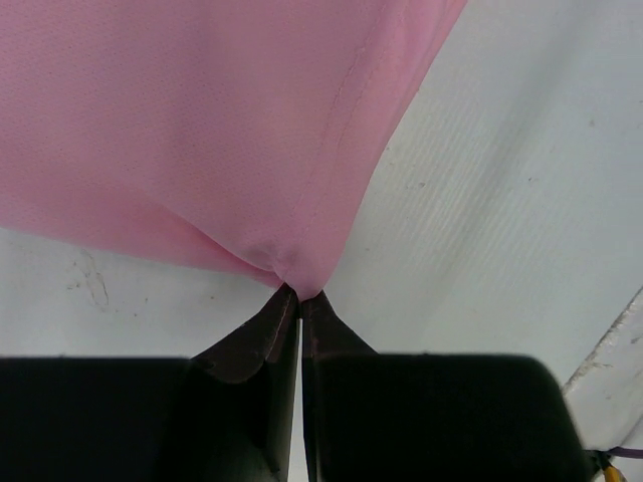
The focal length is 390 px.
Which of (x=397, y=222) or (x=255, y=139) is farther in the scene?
(x=397, y=222)

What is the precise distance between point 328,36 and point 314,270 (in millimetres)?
85

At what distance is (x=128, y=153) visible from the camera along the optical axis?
13.6 centimetres

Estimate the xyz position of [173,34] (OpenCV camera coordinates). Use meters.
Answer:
(-0.045, -0.067, 0.122)

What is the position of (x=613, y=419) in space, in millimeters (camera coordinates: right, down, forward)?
(227, 132, 298)

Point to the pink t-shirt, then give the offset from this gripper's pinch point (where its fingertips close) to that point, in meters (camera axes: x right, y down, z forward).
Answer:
[202, 132], offset (-0.035, -0.057, -0.012)

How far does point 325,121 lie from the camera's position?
0.475 feet

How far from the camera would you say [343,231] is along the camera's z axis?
0.17 meters

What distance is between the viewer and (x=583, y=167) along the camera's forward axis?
18.5cm

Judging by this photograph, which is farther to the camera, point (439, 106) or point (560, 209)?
point (560, 209)

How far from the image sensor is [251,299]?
0.569ft

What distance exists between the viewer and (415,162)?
0.534 feet

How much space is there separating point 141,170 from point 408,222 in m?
0.11

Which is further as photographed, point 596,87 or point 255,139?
point 596,87

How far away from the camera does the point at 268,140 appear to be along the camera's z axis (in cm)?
14.2

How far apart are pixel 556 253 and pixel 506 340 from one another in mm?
58

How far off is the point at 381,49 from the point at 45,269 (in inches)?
5.82

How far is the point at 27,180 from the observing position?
13.0 centimetres
